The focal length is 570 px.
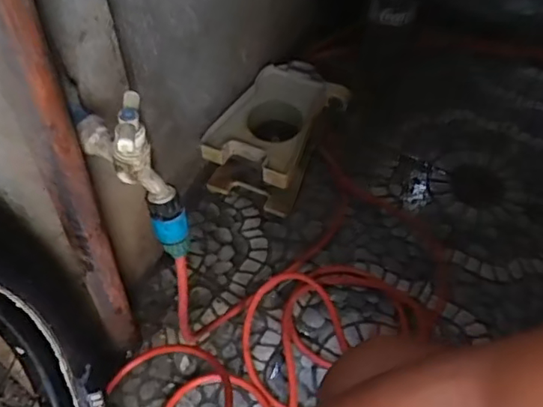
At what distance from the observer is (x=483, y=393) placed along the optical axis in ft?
1.22

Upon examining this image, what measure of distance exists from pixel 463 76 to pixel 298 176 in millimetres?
429

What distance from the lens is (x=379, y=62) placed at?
1.27m

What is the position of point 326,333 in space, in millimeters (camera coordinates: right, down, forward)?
(81, 194, 857)

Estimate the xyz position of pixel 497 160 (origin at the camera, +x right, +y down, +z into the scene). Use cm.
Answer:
(41.2, -7.9, 106.6)

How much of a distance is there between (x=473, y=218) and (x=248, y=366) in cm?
46.5

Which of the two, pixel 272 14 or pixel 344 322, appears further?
pixel 272 14

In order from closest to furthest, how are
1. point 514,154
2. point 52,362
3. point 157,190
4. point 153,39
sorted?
point 157,190
point 52,362
point 153,39
point 514,154

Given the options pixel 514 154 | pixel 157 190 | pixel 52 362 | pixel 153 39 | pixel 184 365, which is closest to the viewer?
pixel 157 190

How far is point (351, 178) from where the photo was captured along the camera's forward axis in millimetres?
1052

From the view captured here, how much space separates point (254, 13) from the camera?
1.00 meters

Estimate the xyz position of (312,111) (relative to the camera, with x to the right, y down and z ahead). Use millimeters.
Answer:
(73, -164, 1027)

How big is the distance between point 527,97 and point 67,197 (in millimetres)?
958

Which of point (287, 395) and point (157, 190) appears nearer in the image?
point (157, 190)

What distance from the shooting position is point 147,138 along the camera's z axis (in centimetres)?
50.3

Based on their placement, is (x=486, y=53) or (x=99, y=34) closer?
(x=99, y=34)

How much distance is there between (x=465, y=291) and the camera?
2.976ft

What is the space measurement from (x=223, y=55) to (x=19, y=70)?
0.55 meters

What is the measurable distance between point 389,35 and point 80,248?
0.84 meters

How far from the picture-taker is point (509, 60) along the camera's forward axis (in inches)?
47.95

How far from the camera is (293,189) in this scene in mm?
1027

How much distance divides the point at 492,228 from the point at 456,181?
0.11m

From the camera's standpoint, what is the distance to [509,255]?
0.95 metres
